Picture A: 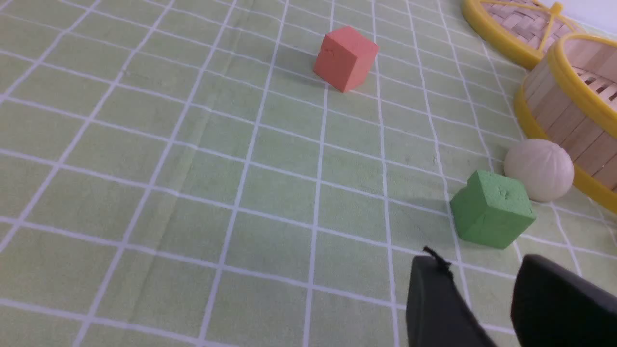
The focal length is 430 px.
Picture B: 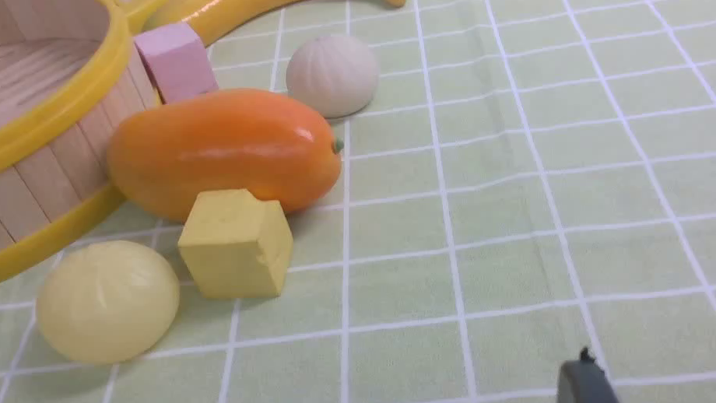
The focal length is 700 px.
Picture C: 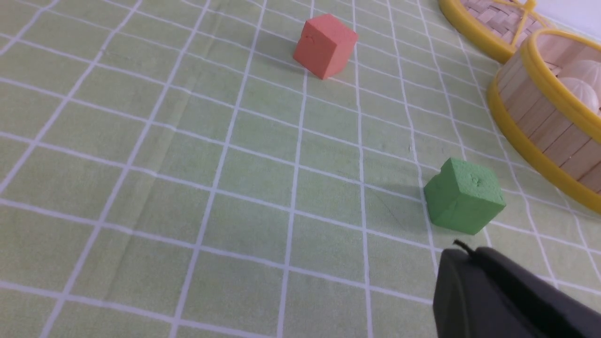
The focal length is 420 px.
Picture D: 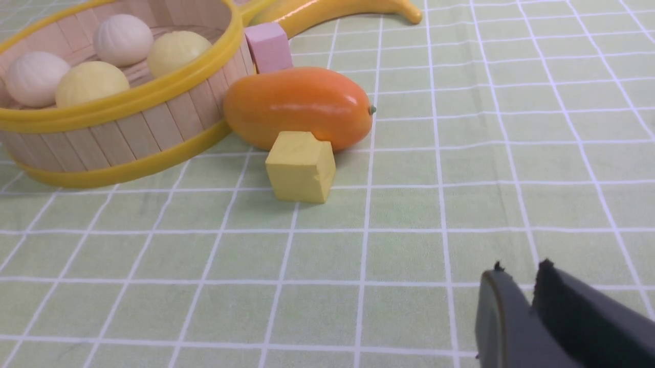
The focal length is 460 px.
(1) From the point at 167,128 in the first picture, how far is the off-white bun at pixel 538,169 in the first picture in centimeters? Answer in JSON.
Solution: {"value_cm": 26.8}
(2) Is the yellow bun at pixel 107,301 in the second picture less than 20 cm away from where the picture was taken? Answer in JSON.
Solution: {"value": false}
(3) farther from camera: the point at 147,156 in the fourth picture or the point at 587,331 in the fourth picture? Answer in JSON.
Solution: {"value": "point at 147,156 in the fourth picture"}
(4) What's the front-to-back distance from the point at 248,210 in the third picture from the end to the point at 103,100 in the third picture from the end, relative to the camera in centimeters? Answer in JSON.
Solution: {"value_cm": 4.8}
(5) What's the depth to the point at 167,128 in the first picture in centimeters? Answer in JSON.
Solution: {"value_cm": 27.5}
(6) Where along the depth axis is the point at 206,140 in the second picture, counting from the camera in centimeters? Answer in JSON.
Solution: {"value_cm": 32.3}
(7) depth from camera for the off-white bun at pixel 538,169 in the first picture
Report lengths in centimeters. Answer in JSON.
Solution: {"value_cm": 33.0}
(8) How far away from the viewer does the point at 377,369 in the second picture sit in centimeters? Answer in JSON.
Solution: {"value_cm": 28.2}
